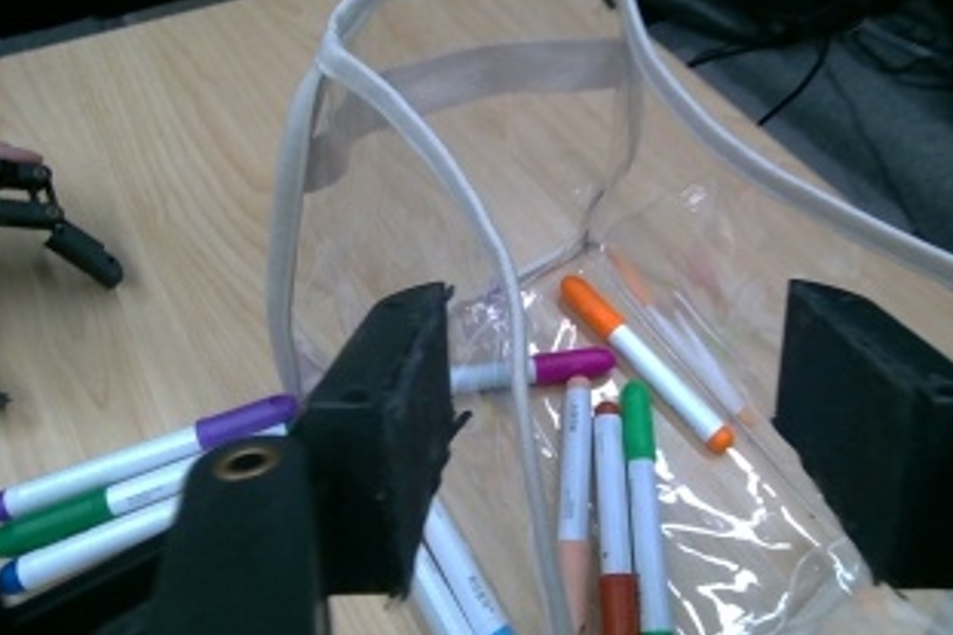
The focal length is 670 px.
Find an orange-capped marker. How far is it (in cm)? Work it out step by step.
Position in the image: (602, 320)
Opposite edges: (564, 278), (729, 447)
Size in the image = sqrt((729 - 564)**2 + (447 - 278)**2) = 236 px
Actual size ~ 13.4 cm
Distance from the camera = focal length * actual size / size in the image = 670 * 13.4 / 236 = 38.0 cm
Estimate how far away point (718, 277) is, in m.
0.43
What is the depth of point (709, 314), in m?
0.41
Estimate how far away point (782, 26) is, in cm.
171.8
